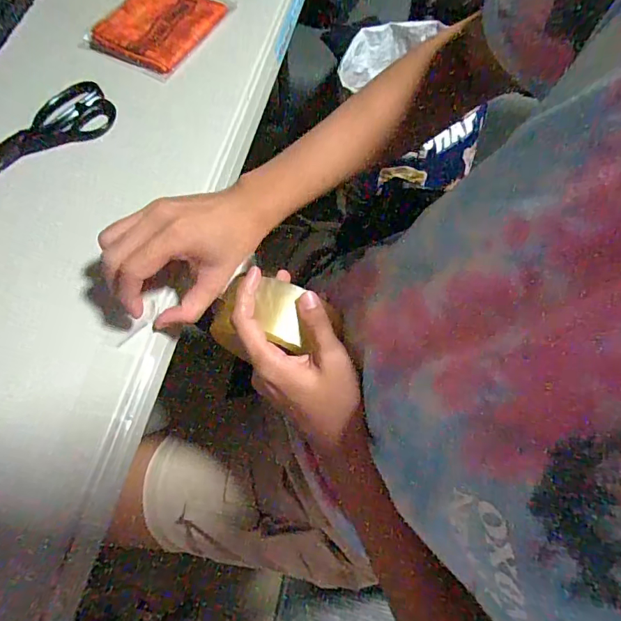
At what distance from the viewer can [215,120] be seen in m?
0.512

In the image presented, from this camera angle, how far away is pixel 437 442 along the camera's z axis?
25.6 centimetres

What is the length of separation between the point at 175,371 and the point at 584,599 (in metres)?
0.426

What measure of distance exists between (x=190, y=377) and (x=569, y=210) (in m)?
0.422

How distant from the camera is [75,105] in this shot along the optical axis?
46.9 centimetres

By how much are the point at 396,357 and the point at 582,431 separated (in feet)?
0.422

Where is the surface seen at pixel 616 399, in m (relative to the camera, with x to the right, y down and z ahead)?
(0.116, 0.034, 0.180)

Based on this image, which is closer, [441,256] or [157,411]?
[441,256]

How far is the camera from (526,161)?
0.734ft

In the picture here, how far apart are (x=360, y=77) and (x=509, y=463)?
2.910ft

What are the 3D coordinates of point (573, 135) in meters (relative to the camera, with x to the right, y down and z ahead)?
(0.115, -0.077, 0.203)

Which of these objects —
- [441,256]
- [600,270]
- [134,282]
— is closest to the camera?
[600,270]

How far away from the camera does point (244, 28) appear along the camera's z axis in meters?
0.527

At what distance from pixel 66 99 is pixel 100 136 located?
2.32 inches

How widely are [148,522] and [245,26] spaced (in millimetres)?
580

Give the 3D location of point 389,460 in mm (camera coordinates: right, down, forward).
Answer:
(52, 99, 306)

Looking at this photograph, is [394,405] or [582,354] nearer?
[582,354]

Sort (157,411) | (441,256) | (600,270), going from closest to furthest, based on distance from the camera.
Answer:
1. (600,270)
2. (441,256)
3. (157,411)

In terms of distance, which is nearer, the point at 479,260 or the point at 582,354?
the point at 582,354

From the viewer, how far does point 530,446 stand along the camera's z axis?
205 millimetres

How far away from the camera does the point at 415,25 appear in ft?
2.942

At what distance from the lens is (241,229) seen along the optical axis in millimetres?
369

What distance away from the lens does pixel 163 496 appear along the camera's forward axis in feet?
1.623
